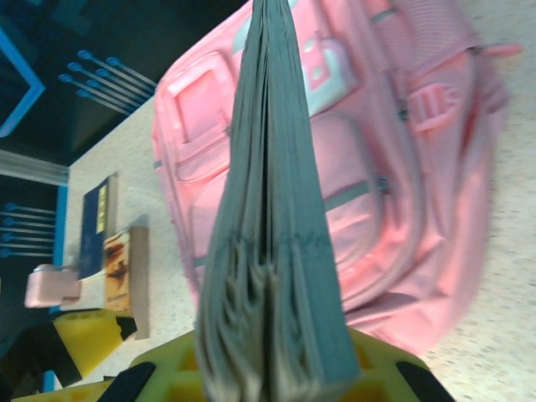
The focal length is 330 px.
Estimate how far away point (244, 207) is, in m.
0.068
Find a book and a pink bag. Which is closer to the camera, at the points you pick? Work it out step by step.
Book: at (99, 209), depth ≈ 64.4 cm
Pink bag: at (404, 90), depth ≈ 26.6 cm
Compare the depths: 26.6 < 64.4
Closer to the camera: pink bag
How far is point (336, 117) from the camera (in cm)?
29.0
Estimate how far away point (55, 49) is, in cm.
52.4
